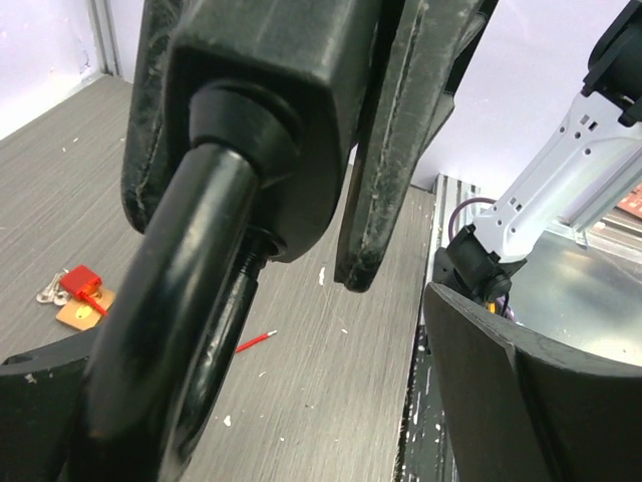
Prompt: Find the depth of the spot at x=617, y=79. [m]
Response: ~0.344 m

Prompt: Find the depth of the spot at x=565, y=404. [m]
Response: ~0.064 m

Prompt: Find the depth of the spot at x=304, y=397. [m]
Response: ~0.460 m

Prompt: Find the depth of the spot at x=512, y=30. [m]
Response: ~0.598 m

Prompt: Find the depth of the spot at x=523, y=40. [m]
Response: ~0.603 m

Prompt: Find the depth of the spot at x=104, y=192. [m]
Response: ~0.584 m

